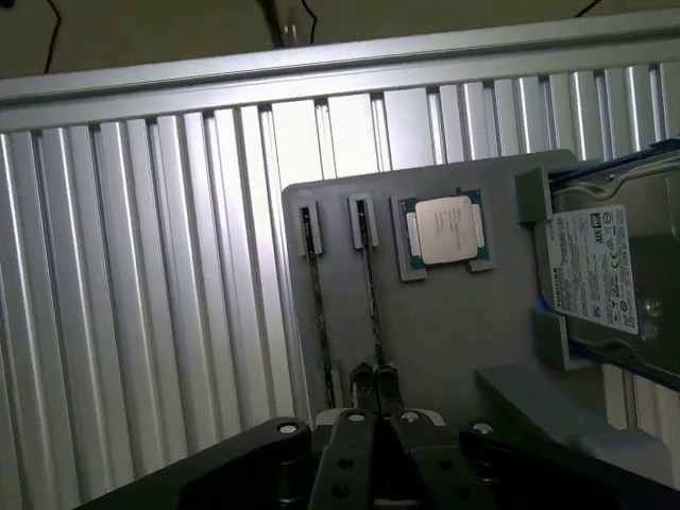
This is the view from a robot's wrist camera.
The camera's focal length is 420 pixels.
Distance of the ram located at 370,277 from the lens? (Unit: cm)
About 27.1 cm.
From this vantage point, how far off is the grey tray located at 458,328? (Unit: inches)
About 11.4 in.
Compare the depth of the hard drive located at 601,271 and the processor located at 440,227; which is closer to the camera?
The hard drive.
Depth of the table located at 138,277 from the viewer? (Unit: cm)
About 29.3 cm.
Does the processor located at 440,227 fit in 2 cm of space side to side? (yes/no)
No.
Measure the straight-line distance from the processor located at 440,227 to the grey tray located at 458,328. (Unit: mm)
About 72 mm.
